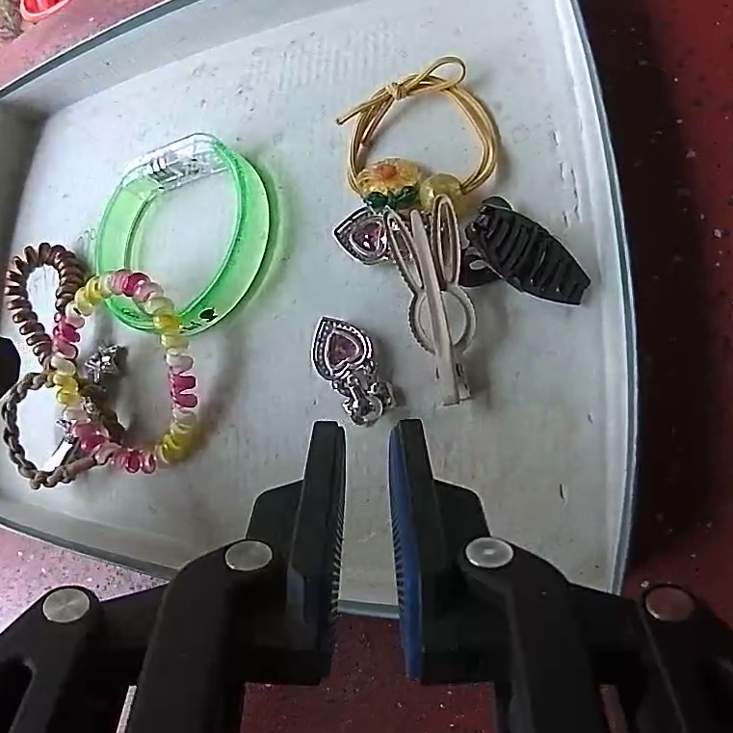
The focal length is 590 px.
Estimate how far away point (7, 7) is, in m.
2.167
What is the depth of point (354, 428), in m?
0.173
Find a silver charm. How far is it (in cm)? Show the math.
Position in the image: (341, 349)
Endpoints: (320, 322), (384, 410)
Span in pixels = √((384 - 320)² + (410 - 322)²) = 109 px
True span ≈ 3.2 cm
Depth = focal length × true span / span in pixels = 590 × 3.2 / 109 = 17.3 cm
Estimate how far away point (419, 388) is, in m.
0.168
